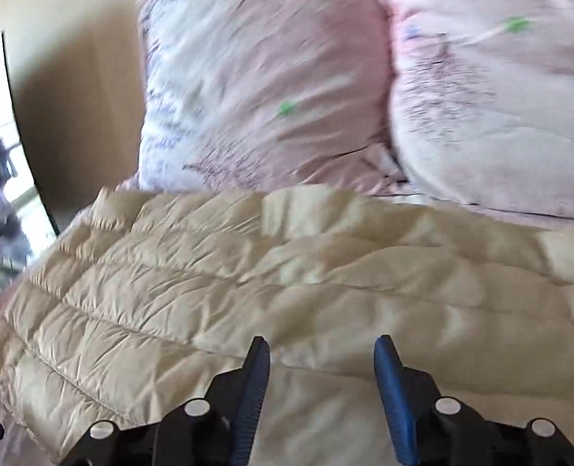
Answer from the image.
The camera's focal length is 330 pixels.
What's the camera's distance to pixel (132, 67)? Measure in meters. about 0.576 meters
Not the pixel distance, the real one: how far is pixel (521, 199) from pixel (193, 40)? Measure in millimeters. about 487 millimeters
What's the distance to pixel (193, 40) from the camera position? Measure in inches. about 16.3 inches
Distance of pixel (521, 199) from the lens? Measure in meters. about 0.312 meters
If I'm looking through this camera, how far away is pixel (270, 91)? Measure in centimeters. about 39.7 centimeters
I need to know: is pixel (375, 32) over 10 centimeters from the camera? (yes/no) yes
